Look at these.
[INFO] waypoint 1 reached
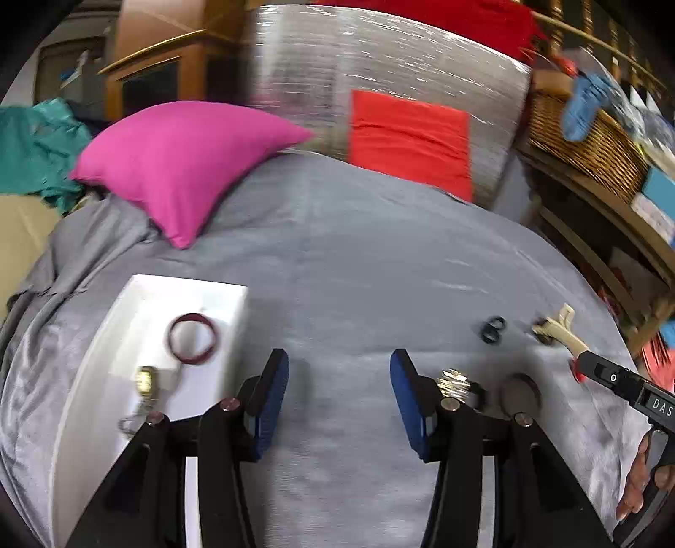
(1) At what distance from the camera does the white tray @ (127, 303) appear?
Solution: 0.204 m.
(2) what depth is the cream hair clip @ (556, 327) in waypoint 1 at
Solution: 0.253 m.
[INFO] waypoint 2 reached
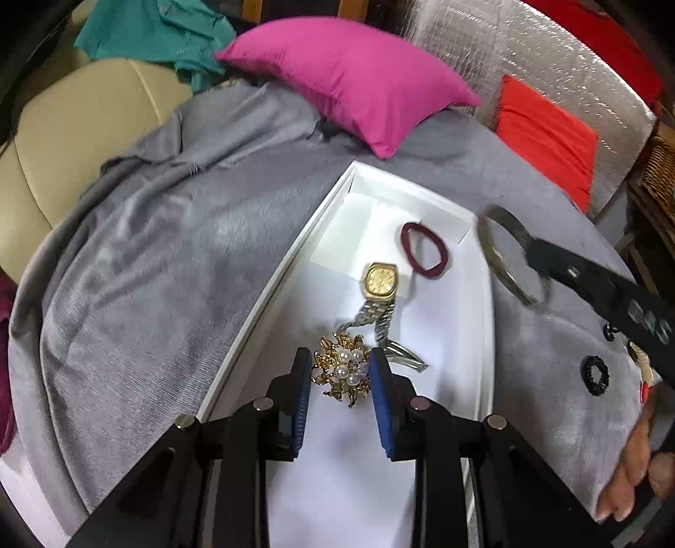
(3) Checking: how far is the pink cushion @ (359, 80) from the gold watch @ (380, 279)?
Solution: 0.271 m.
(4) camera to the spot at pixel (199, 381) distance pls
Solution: 0.141 m.
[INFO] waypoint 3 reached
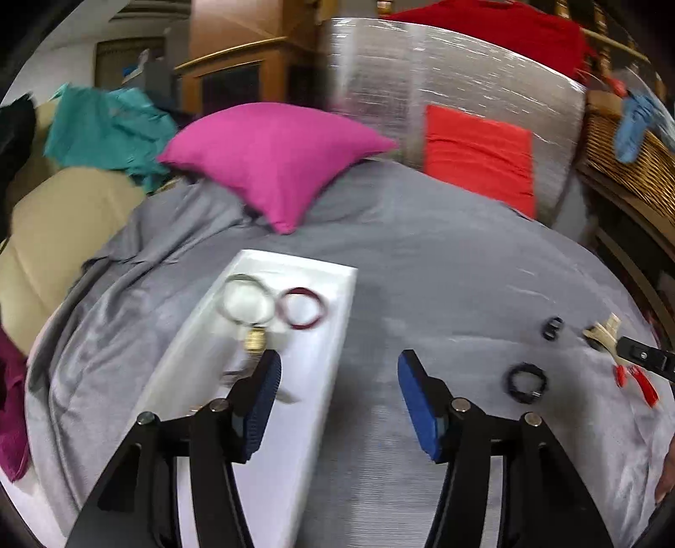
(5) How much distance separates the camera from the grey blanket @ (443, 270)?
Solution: 0.368 m.
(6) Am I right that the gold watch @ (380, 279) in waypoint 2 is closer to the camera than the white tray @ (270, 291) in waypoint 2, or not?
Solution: No.
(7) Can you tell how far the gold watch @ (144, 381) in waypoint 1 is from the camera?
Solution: 0.165 m.
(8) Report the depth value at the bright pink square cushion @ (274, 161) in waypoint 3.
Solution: 0.361 m.
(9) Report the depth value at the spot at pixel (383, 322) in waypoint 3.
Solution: 0.290 m.
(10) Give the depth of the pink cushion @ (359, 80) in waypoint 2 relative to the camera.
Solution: 0.251 m.
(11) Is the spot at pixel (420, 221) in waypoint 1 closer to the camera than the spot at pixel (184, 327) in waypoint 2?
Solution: No.
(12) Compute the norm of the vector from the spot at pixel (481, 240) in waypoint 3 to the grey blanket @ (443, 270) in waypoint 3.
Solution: 0.162 m.
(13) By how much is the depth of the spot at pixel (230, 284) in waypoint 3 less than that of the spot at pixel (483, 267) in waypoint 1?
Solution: 0.114 m.
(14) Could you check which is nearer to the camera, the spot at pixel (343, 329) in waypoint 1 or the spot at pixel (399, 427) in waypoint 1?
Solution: The spot at pixel (399, 427) in waypoint 1.
